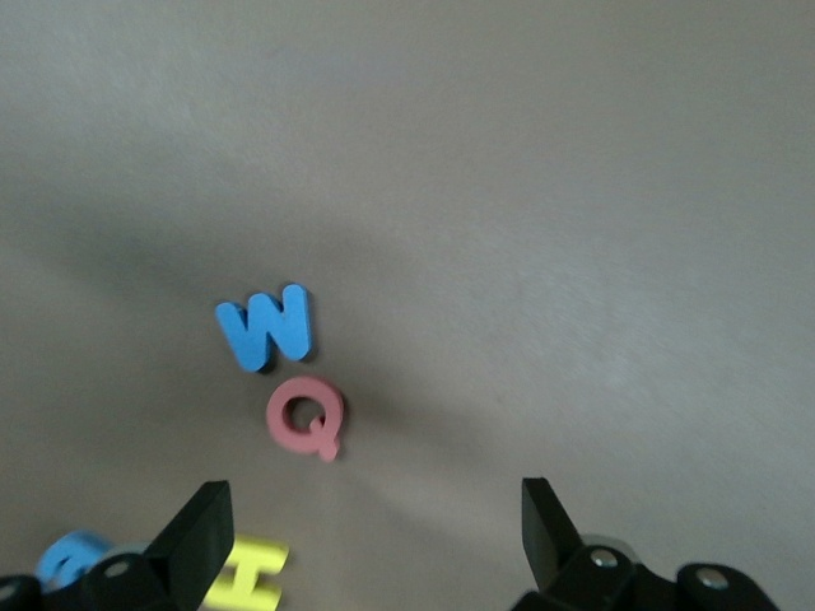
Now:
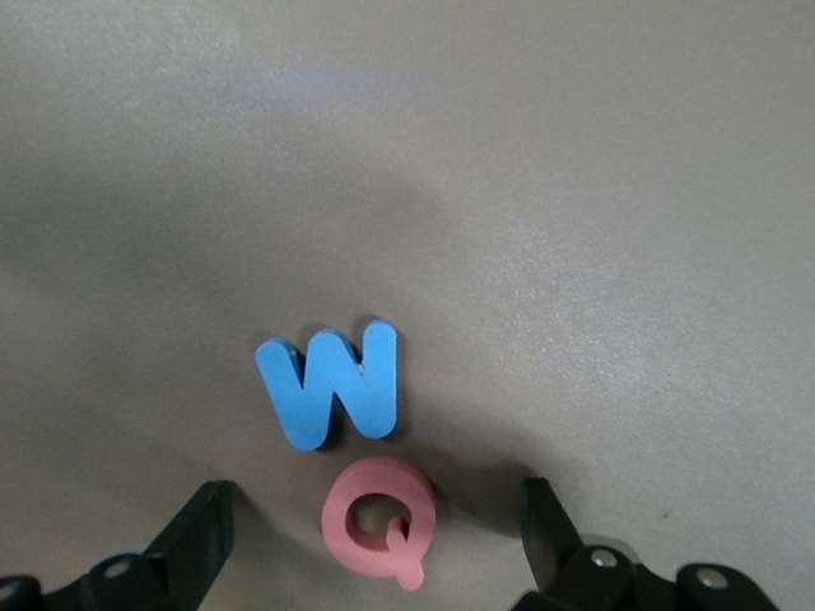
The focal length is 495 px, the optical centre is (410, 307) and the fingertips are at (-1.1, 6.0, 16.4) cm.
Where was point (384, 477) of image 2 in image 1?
[306, 387]
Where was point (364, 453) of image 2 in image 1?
[293, 373]
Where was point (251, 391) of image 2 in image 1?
[213, 336]
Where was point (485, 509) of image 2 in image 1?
[378, 405]
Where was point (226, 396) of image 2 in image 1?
[198, 343]
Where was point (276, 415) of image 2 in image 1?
[231, 350]
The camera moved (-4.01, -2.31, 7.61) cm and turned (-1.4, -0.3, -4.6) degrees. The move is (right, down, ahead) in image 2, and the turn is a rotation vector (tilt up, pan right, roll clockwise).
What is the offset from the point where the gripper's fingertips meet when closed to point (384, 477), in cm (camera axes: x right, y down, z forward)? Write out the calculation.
Match in image 1: (306, 387)
Lens distortion: small
With the camera's turn undone = (306, 387) rotated by (1.4, 0.3, 4.6) degrees = (303, 366)
Parallax in y = 366 − 477 = -111 px
Pixels from centre = 366 − 307 = 59 px
Depth = (focal length × move down − pixels from centre × move ahead) ÷ parallax = (495 × (-2.31) − 59 × 7.61) ÷ (-111) = (-1143.45 − 448.99) ÷ (-111) = -1592.44 ÷ (-111) = 14.3 cm
Right of the camera = (x − centre x) × depth ÷ focal length = (384 − 410) × 14.3 ÷ 495 = -0.8 cm
Down from the camera = (y − centre y) × depth ÷ focal length = (477 − 307) × 14.3 ÷ 495 = 4.9 cm
From the fingertips = (right, down, depth) − fingertips = (-0.8, 4.9, 14.3) − (-1.1, 6.0, 16.4) = (0.3, -1.1, -2.1) cm
Is that point where the fingertips would close? maybe
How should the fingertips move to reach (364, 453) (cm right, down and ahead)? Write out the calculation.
Match in image 1: (293, 373)
Lens distortion: small
With the camera's turn undone = (293, 373) rotated by (1.4, 0.3, 4.6) degrees = (292, 351)
Parallax in y = 351 − 453 = -102 px
Pixels from centre = 351 − 307 = 44 px
Depth = (focal length × move down − pixels from centre × move ahead) ÷ parallax = (495 × (-2.31) − 44 × 7.61) ÷ (-102) = (-1143.45 − 334.84) ÷ (-102) = -1478.29 ÷ (-102) = 14.5 cm
Right of the camera = (x − centre x) × depth ÷ focal length = (364 − 410) × 14.5 ÷ 495 = -1.3 cm
Down from the camera = (y − centre y) × depth ÷ focal length = (453 − 307) × 14.5 ÷ 495 = 4.3 cm
From the fingertips = (right, down, depth) − fingertips = (-1.3, 4.3, 14.5) − (-1.1, 6.0, 16.4) = (-0.2, -1.7, -1.9) cm
Is that point where the fingertips would close? no
